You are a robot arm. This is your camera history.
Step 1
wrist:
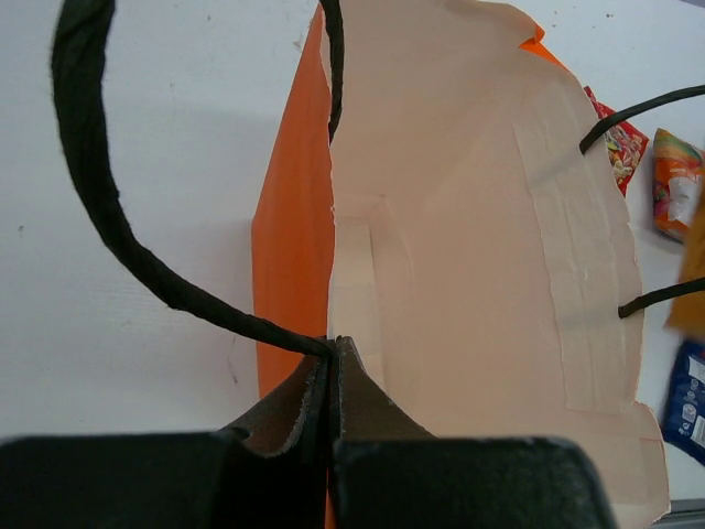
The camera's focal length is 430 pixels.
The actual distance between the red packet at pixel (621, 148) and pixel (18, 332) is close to 0.629 m.
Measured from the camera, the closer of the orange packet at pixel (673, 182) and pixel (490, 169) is pixel (490, 169).
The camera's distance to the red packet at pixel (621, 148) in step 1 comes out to 0.500 m.
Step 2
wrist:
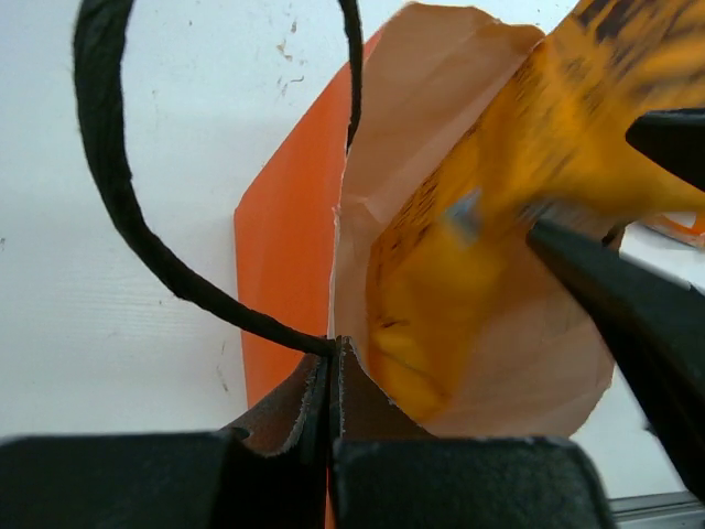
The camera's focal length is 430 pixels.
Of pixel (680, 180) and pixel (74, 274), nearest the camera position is pixel (680, 180).
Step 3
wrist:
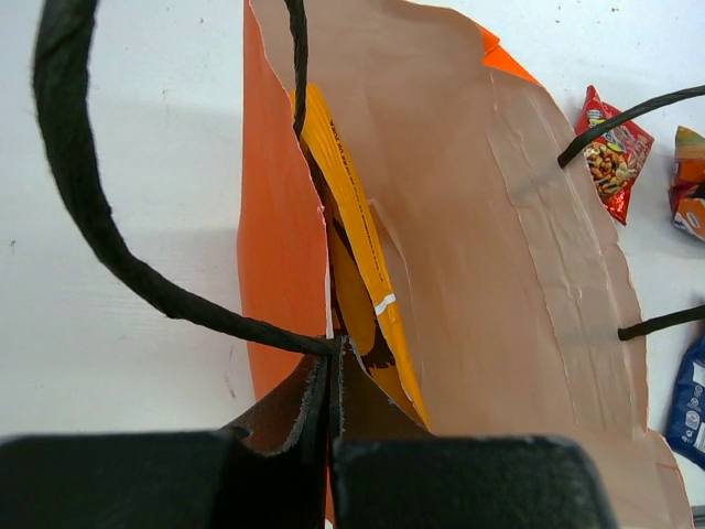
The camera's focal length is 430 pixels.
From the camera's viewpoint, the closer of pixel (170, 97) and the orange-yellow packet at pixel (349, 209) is the orange-yellow packet at pixel (349, 209).
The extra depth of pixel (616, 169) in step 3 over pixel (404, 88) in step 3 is 0.239 m.
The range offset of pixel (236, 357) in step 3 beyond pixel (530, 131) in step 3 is 0.157 m.
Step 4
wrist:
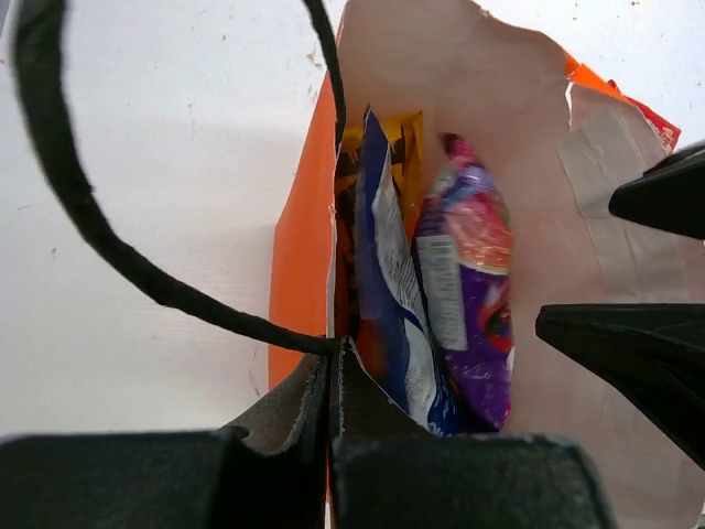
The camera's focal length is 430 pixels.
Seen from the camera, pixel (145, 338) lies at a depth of 0.365 m.
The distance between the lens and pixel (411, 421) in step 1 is 0.082 m.
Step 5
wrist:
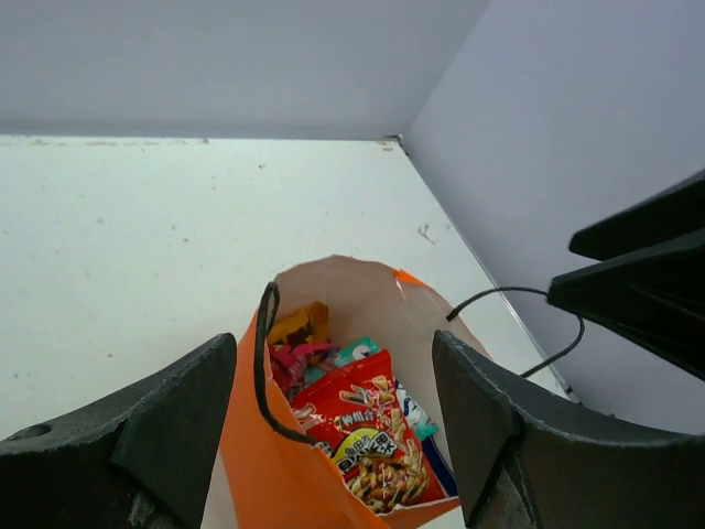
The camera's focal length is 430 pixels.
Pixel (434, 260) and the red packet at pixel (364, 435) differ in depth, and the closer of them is the red packet at pixel (364, 435).
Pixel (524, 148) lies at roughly 0.812 m from the camera.
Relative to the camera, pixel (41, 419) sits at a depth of 0.413 m.
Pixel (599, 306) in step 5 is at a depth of 0.201 m.
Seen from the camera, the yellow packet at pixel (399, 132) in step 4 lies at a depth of 0.223 m.
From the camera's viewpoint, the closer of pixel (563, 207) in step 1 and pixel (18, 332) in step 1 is pixel (563, 207) in step 1.
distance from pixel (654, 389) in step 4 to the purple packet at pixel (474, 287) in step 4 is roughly 0.111 m
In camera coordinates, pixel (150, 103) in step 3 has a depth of 0.398 m.
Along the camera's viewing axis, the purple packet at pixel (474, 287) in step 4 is 0.222 m out.
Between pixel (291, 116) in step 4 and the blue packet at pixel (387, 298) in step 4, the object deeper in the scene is pixel (291, 116) in step 4.
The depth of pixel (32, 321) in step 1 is 0.335 m.
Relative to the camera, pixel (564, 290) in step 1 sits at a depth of 0.227 m.
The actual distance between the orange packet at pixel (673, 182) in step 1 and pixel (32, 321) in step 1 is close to 0.678 m.
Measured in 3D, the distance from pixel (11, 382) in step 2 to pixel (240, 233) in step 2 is 0.205 m.
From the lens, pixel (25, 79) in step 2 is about 0.379 m away.
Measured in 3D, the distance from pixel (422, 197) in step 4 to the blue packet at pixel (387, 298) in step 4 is 0.079 m.
